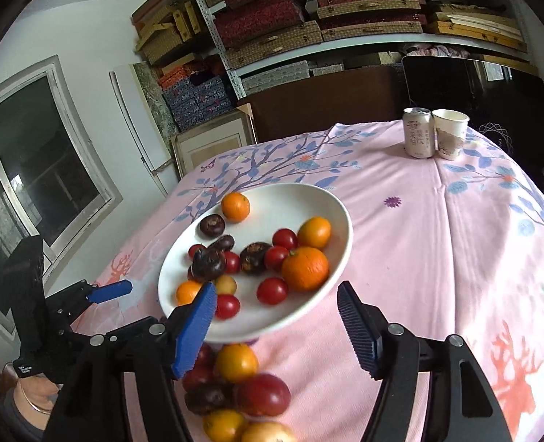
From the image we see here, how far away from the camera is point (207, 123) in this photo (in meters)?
1.288

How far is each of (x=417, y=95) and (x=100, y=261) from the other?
1.879 meters

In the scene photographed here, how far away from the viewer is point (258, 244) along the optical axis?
0.271m

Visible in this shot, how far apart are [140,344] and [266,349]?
154 millimetres

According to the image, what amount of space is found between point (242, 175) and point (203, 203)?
11.6 centimetres

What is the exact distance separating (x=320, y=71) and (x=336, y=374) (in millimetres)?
1279

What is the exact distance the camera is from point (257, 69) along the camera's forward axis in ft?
3.452

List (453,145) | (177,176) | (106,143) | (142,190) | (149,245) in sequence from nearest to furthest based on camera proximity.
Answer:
(453,145) < (149,245) < (106,143) < (142,190) < (177,176)

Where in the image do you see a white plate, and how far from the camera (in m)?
[294, 198], 0.334 m

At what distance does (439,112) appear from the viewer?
0.297 m

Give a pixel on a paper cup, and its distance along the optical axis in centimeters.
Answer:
(450, 133), 27.8 centimeters

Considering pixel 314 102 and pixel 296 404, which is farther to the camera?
pixel 314 102

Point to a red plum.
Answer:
[264,394]

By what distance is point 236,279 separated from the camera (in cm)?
26.8

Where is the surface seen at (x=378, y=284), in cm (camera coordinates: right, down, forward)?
(10.7, 6.3, 20.2)

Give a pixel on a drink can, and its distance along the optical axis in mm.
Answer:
[418, 133], 320 mm

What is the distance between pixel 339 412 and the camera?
0.393 ft

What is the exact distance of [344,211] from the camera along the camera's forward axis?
24.9cm

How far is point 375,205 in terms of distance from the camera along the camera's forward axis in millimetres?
294

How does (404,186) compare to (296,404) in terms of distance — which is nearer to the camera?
(296,404)

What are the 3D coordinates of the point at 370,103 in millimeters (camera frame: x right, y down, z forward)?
(497, -604, 945)
